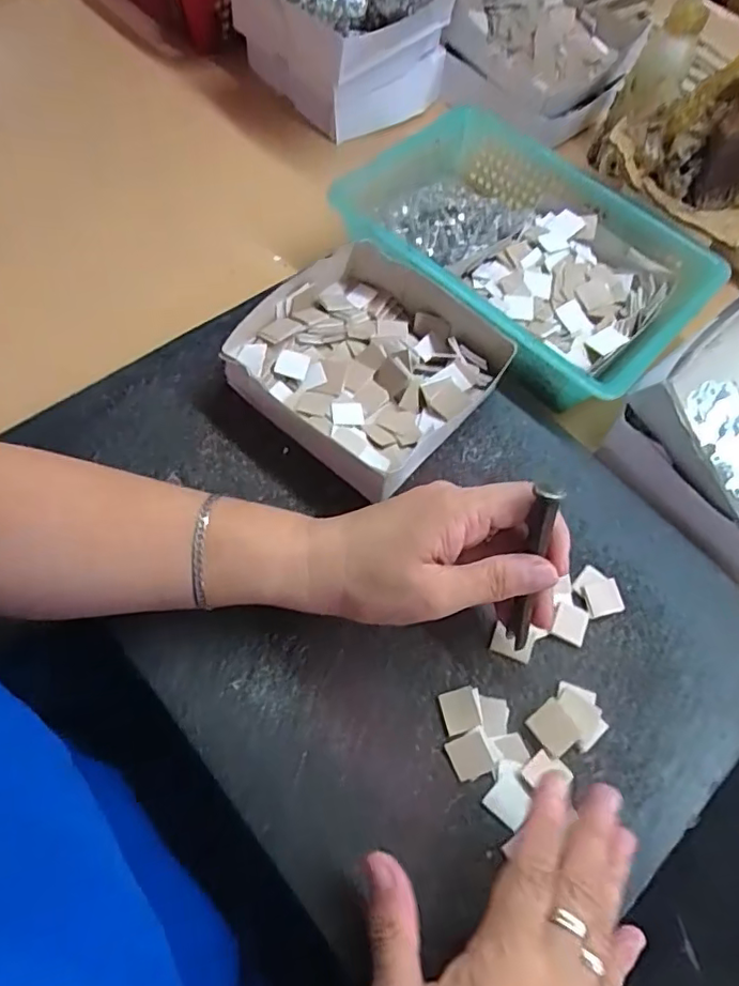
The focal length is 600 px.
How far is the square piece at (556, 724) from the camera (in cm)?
31.1
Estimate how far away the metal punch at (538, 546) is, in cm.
28.7
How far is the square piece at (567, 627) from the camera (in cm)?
33.7
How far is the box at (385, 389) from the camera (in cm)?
38.2
